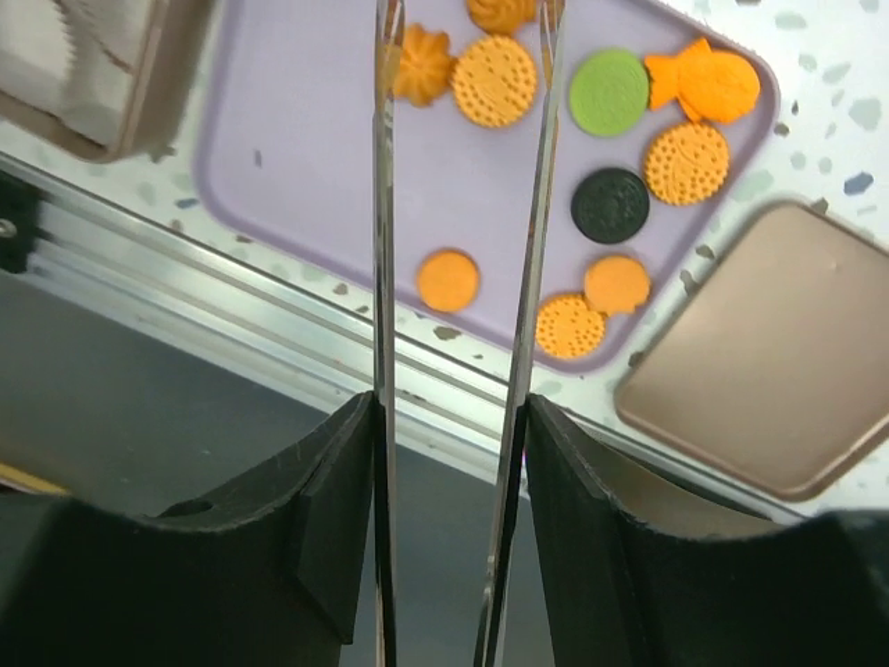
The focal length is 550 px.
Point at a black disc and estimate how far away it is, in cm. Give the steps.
Location: (609, 202)
Endpoints: (571, 206), (649, 206)
Span in the image = 649 − 571 = 78 px
Real span ≈ 4.6 cm
Depth = focal length × real span ÷ span in the image = 550 × 4.6 ÷ 78 = 32.4 cm
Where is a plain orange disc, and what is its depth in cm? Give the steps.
Location: (449, 278)
Endpoints: (416, 281), (479, 281)
Span in the image = 479 − 416 = 63 px
Real span ≈ 4.3 cm
Depth = focal length × real span ÷ span in the image = 550 × 4.3 ÷ 63 = 37.5 cm
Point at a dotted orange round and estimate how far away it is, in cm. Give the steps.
Location: (495, 72)
Endpoints: (463, 113), (525, 52)
Span in the image = √((525 − 463)² + (113 − 52)²) = 87 px
Real span ≈ 4.6 cm
Depth = focal length × real span ÷ span in the image = 550 × 4.6 ÷ 87 = 29.1 cm
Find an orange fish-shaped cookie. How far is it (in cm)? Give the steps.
Location: (714, 84)
Endpoints: (649, 74), (760, 84)
Span in the image = √((760 − 649)² + (84 − 74)²) = 111 px
Real span ≈ 5.8 cm
Depth = focal length × real span ÷ span in the image = 550 × 5.8 ÷ 111 = 28.7 cm
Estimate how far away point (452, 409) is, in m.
0.42
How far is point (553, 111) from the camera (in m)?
0.31
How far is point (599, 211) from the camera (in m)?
0.33
